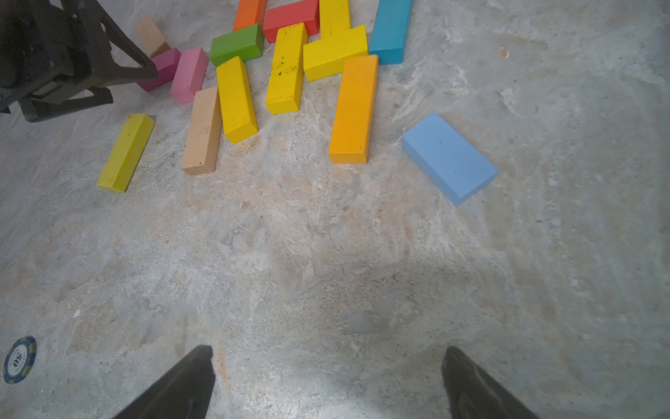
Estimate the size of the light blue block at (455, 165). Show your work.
Physical size ≈ 6.2 cm
Edges: (417, 123), (478, 190)
Size in pixels = √((478 − 417)² + (190 − 123)²) = 91 px
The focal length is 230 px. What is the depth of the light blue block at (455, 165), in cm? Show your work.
Depth = focal length × physical size ÷ size in pixels = 230 × 6.2 ÷ 91 = 15.7 cm
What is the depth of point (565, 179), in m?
0.151
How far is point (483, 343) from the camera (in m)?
0.139
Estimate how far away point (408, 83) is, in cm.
20.4
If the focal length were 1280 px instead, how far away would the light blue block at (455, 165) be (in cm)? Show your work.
Depth = focal length × physical size ÷ size in pixels = 1280 × 6.2 ÷ 91 = 87.2 cm
